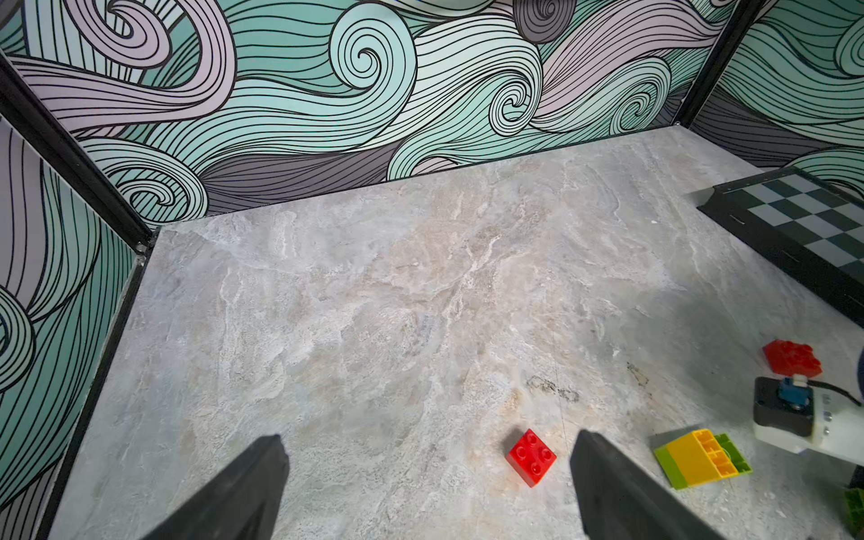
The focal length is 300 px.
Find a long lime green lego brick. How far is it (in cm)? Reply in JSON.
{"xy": [670, 467], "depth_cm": 28.3}
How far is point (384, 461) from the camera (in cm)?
29.6
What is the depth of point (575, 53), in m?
0.59
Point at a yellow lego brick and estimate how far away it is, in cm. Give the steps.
Pixel: (703, 462)
Edge pixels: (681, 473), (721, 448)
Size in the image = √((721 - 681)² + (473 - 448)²) = 47 px
Real size ≈ 3.9 cm
Distance from the camera = focal length × real size / size in the image = 300 × 3.9 / 47 = 24.9 cm
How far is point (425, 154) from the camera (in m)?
0.62
